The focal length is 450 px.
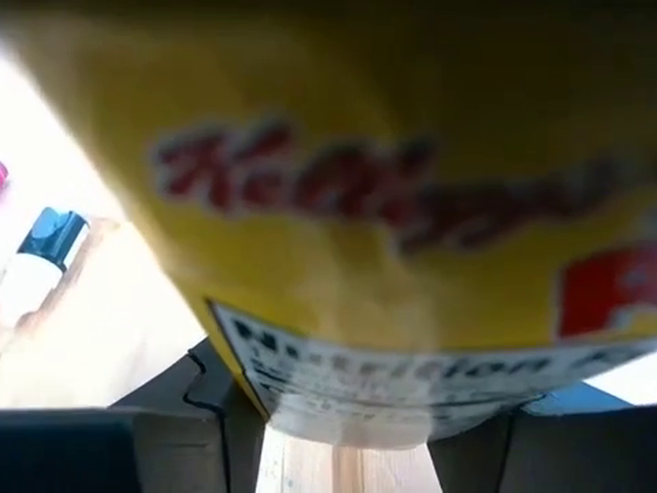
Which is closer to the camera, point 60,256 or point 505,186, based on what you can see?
point 505,186

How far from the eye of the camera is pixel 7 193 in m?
0.198

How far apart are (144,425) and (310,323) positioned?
0.75 inches

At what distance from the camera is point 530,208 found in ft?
0.126

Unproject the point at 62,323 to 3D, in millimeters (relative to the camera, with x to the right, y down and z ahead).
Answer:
(-101, 29, 162)

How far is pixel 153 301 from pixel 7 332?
0.055 metres

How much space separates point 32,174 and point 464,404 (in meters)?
0.223

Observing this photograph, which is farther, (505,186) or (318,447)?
(318,447)

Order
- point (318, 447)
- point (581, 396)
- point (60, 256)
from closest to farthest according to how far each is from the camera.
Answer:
1. point (581, 396)
2. point (318, 447)
3. point (60, 256)

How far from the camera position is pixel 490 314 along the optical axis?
45 millimetres

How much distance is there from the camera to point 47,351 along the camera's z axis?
0.156 metres

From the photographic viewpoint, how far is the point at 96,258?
0.180 m

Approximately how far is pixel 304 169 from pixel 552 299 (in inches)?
1.04

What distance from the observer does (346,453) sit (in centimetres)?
14.2

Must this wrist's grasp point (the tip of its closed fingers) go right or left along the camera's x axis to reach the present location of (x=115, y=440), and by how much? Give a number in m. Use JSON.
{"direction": "left", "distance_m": 0.021}

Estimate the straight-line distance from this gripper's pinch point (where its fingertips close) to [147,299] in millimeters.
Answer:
97

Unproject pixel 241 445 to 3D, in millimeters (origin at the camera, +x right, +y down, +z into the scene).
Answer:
(-14, 32, 70)

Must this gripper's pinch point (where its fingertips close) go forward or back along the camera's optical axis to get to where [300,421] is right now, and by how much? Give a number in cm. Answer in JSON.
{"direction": "back", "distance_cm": 2.6}

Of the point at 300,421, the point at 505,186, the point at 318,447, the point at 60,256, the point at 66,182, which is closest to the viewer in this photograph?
the point at 505,186

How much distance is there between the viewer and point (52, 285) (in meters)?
0.165

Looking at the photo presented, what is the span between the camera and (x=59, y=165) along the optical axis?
210mm

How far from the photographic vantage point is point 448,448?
8.1 centimetres

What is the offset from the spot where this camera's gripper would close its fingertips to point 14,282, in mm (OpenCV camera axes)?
(-120, -5, 46)

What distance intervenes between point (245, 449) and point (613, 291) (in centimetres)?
5.9

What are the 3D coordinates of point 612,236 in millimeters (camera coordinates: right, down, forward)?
(24, -1, 39)

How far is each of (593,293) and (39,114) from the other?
27.2 centimetres

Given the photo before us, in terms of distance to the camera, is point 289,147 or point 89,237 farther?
point 89,237
